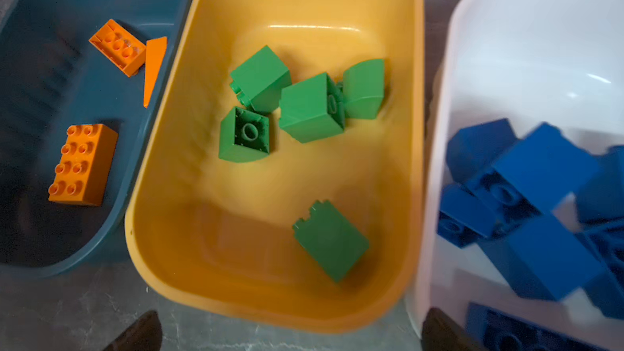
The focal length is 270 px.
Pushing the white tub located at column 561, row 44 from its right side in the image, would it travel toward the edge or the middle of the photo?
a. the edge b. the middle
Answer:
b
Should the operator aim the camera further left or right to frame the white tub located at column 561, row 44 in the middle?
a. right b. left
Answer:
a
